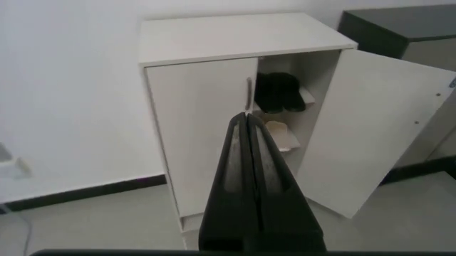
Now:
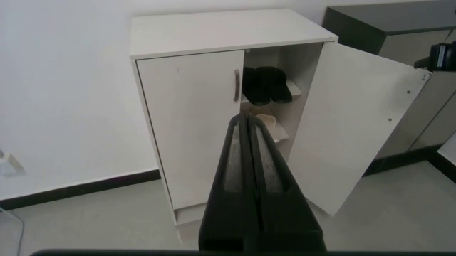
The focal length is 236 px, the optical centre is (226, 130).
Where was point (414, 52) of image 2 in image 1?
[438, 60]
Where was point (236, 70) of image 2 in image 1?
[249, 78]
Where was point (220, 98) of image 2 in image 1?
[231, 106]
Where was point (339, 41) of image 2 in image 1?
[359, 48]
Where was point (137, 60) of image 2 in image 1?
[146, 67]
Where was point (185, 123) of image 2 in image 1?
[194, 131]
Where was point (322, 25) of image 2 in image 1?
[338, 29]
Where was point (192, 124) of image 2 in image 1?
[201, 132]
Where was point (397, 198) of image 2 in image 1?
[413, 210]
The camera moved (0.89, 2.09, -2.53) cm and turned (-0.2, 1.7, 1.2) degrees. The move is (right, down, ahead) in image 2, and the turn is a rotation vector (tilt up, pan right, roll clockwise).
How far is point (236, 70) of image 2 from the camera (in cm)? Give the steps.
Same point in image 1: (249, 78)
Lens distortion: small
Corrected for the turn = (249, 78) rotated by (0.2, -1.7, -1.2) degrees = (241, 77)
Shift in y = 77 - 70 = 7 px, too small to triangulate
Depth ≈ 54.0 cm
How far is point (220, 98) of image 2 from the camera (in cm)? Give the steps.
Same point in image 1: (231, 106)
Lens distortion: small
Corrected for the turn = (231, 106) rotated by (0.2, -1.7, -1.2) degrees = (223, 105)
Shift in y = 105 - 98 = 7 px, too small to triangulate
Depth ≈ 57.8 cm
